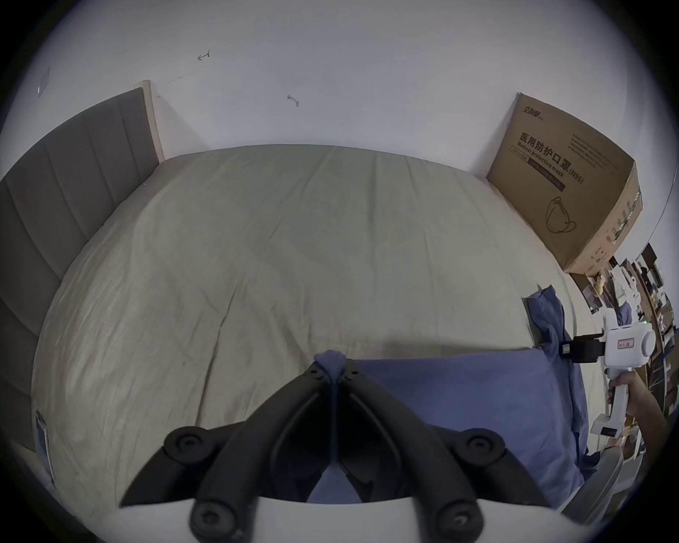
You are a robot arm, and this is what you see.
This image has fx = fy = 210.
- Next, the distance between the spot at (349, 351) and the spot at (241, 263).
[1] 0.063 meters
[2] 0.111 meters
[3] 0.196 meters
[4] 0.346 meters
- 3
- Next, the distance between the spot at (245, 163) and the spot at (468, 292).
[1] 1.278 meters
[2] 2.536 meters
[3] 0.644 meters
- 3
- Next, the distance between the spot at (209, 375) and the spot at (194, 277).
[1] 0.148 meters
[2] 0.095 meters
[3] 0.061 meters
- 1
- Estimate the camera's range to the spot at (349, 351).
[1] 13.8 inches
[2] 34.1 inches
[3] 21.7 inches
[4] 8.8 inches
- 4
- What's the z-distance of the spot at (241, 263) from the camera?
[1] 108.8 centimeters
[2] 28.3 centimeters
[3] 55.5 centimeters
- 2
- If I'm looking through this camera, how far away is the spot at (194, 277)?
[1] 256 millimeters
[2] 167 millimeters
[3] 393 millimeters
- 1
